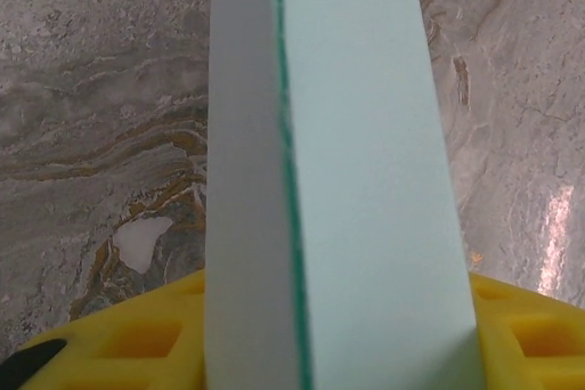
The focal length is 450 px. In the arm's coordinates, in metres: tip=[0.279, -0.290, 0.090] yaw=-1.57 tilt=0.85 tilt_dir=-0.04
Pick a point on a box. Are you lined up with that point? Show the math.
Box: pixel (355, 140)
Where the gripper would land if lowered vertically: (343, 297)
Offset right in the picture ≈ -0.001 m
Offset up in the picture ≈ 0.020 m
Picture right, in the arm's axes = (cos(yaw), sin(yaw)) = (cos(-1.57), sin(-1.57)) = (0.001, -1.000)
Picture up, in the arm's axes = (-sin(yaw), cos(yaw)) = (1.000, 0.001)
Move = offset right · picture right + offset up · picture up = -0.001 · (0.001, -1.000) + 0.020 · (1.000, 0.001) = (0.020, 0.001) m
Target = tip + move = (0.279, -0.290) + (0.020, 0.001) = (0.299, -0.289) m
Length of the move = √(0.020² + 0.001²) = 0.02002 m
Lined up (within 0.02 m)? 0.02002 ≥ 0.02, so no
